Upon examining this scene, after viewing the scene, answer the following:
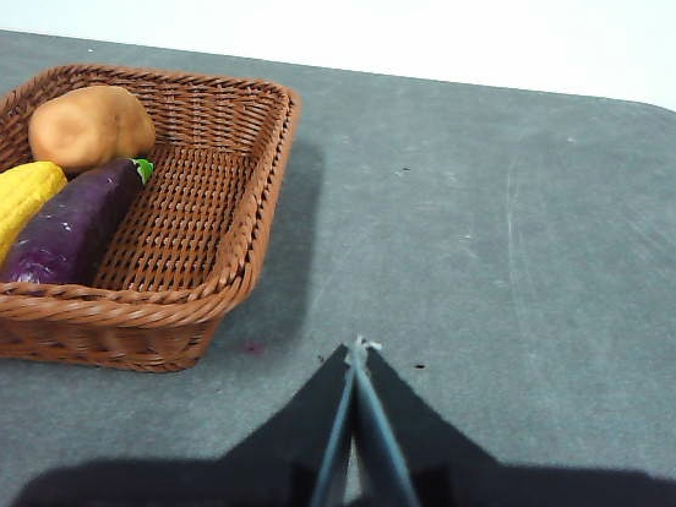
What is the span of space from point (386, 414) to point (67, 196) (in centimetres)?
26.8

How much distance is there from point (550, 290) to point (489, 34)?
444 millimetres

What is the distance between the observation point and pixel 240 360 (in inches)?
11.39

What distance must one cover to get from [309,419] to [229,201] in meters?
0.324

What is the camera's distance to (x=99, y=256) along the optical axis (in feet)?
1.014

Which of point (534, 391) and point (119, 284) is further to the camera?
point (119, 284)

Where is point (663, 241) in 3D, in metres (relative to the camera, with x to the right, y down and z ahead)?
(0.257, -0.009, 0.428)

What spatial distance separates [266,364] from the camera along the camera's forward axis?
289 millimetres

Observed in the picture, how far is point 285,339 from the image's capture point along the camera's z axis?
1.001 ft

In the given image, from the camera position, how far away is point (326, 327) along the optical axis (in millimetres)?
315

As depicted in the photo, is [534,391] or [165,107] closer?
[534,391]

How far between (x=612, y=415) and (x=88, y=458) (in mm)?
248

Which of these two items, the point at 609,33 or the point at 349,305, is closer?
the point at 349,305

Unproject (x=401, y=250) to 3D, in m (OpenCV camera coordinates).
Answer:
(0.045, -0.002, 0.388)

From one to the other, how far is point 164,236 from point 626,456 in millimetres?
286

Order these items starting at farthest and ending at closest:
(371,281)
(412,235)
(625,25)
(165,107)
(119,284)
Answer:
(625,25) > (165,107) > (412,235) > (371,281) > (119,284)

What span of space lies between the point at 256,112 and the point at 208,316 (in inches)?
10.34

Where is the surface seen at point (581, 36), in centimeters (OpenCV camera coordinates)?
(30.3, -27.1, 67.8)

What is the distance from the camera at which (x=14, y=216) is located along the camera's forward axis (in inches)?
11.50

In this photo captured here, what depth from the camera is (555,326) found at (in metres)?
0.333

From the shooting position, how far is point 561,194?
482 mm

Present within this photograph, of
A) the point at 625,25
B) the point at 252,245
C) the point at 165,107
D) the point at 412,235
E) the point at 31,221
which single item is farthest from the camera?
the point at 625,25

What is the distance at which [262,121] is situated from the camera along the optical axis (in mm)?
449
